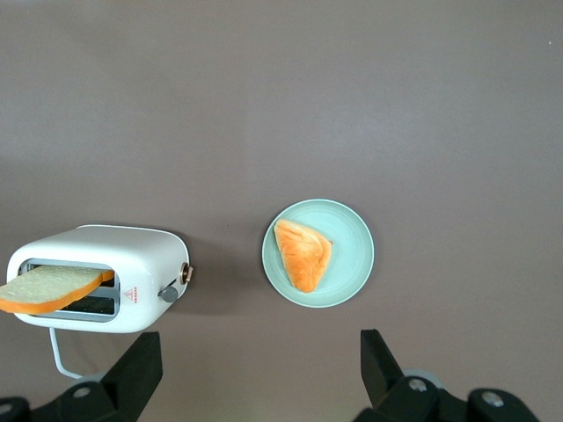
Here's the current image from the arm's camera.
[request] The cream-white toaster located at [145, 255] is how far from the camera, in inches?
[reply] about 19.7 inches
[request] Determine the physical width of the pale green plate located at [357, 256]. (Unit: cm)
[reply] about 20.3 centimetres
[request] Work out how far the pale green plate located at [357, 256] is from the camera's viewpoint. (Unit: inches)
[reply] about 24.4 inches
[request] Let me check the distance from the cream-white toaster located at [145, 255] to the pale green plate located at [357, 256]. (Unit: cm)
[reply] about 35.9 centimetres
